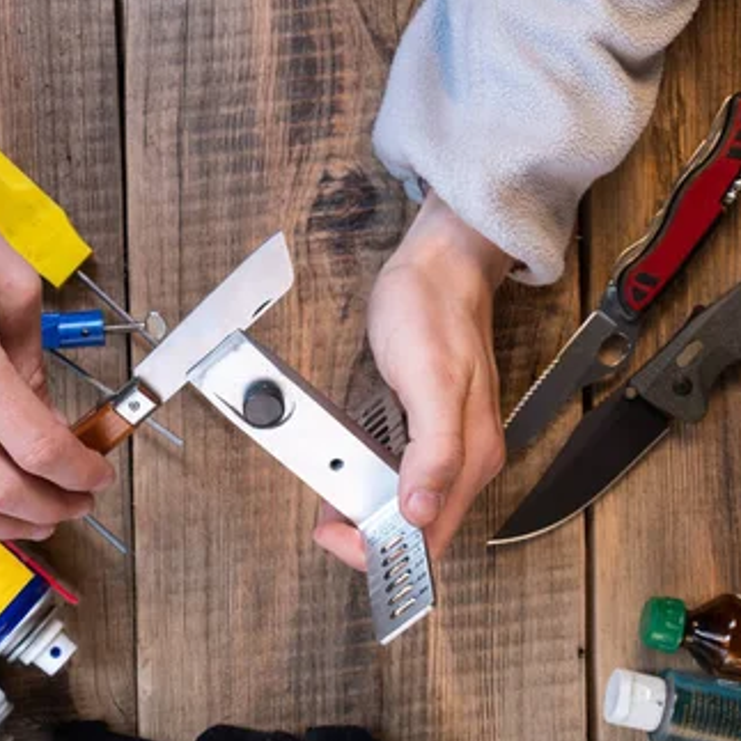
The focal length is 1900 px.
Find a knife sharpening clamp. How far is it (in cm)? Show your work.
Pixel: (326, 469)
Edges: (225, 340), (432, 606)
Span in the image = sqrt((432 - 225)^2 + (606 - 340)^2) = 337 px
True span ≈ 12.5 cm
Distance = focal length * true span / span in the image = 1900 * 12.5 / 337 = 70.5 cm
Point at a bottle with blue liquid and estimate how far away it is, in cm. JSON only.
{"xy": [726, 721], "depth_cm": 83.8}
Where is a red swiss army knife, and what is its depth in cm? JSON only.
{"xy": [652, 262], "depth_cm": 83.9}
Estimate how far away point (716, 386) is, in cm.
85.3
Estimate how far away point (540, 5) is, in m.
0.767
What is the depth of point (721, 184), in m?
0.842
